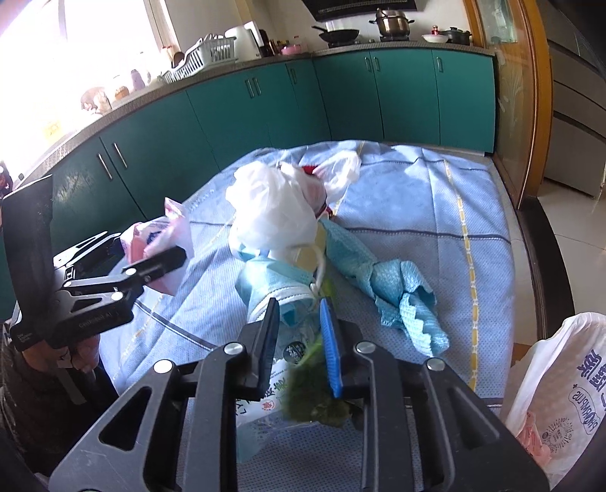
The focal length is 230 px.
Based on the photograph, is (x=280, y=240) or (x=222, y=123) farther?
(x=222, y=123)

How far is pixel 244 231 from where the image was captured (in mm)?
171

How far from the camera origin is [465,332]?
138mm

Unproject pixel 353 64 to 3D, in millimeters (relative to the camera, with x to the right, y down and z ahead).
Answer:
(366, -1238, 1210)

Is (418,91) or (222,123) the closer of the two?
(222,123)

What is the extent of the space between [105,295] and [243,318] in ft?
0.412

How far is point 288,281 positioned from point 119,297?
0.109 meters

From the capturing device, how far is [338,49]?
1159 mm

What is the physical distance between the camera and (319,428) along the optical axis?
0.394 feet

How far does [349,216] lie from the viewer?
0.276 meters

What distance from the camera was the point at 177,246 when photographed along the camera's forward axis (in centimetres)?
16.5

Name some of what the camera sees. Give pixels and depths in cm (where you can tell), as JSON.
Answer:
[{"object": "white dish rack", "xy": [204, 56], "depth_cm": 72.6}, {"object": "bright window", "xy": [57, 45]}, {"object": "grey worktop", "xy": [125, 106], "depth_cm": 46.7}]

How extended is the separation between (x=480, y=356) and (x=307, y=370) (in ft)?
0.427

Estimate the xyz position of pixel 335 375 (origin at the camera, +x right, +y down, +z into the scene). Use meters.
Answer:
(0.012, 0.043, 0.069)

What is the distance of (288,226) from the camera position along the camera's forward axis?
162 mm

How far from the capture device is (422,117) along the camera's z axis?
1.266m

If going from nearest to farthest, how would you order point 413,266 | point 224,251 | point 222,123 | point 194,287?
1. point 413,266
2. point 194,287
3. point 224,251
4. point 222,123

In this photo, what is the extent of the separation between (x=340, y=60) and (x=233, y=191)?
5.432 ft
